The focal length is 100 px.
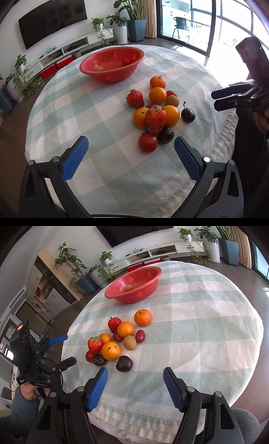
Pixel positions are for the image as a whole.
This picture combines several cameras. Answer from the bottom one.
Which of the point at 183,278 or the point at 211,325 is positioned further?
the point at 183,278

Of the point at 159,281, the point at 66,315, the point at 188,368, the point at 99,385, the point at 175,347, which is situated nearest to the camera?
the point at 99,385

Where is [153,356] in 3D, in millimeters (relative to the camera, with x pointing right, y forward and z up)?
(33, 179, -26)

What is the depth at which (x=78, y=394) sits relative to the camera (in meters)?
0.07

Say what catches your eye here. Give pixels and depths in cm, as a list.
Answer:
- dark cherry (124, 363): 17.4 cm

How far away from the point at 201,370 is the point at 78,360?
1.003 feet

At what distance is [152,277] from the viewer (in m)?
0.30

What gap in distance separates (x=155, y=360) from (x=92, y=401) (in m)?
0.13

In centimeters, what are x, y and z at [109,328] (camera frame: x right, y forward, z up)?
(-7.1, 28.1, 3.8)

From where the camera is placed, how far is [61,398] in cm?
6.0

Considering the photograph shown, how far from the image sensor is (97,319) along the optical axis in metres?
0.34

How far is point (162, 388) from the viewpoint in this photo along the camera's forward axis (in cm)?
14.0

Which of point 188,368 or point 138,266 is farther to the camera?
point 138,266

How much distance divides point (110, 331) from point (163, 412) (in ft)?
0.75

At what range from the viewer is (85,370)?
23.4 cm

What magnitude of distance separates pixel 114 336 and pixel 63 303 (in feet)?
12.65

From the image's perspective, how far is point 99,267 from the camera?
175.5 cm

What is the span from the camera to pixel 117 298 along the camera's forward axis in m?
0.27
